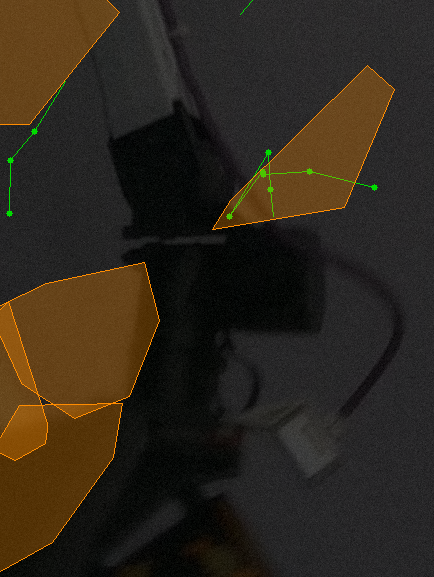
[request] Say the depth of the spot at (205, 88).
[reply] Approximately 85.9 cm.
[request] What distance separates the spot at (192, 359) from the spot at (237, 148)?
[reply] Approximately 42.8 cm.
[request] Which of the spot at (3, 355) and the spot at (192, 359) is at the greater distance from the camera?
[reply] The spot at (3, 355).
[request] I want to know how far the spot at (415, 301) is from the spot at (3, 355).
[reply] Approximately 51.1 cm.
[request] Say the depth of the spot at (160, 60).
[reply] Approximately 49.8 cm.
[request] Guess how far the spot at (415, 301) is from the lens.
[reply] Approximately 85.6 cm.
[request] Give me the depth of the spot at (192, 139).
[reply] Approximately 48.9 cm.
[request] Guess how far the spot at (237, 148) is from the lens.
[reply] Approximately 86.6 cm.
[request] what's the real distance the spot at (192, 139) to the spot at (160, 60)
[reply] Approximately 6.0 cm.
